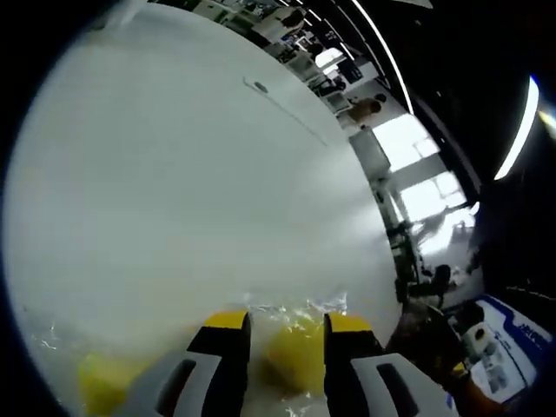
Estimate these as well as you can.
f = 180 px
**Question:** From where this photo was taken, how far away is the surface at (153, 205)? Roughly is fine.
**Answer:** Close to 10 cm.

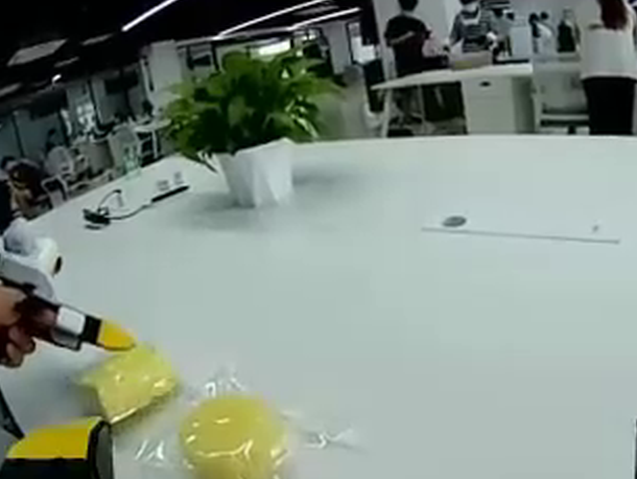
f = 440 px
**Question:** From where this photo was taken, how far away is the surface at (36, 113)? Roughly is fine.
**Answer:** Close to 524 cm.

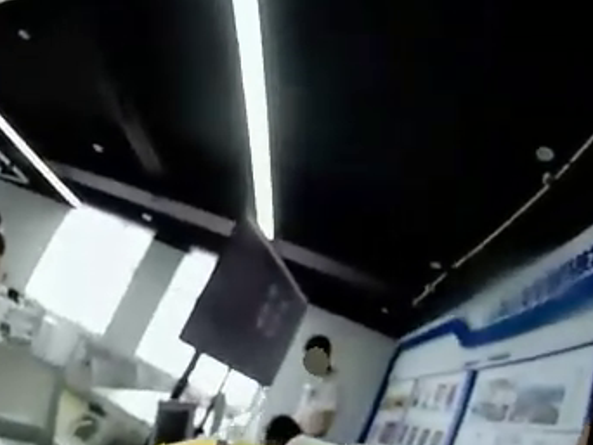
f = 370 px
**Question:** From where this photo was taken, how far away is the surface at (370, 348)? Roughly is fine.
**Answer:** Close to 446 cm.

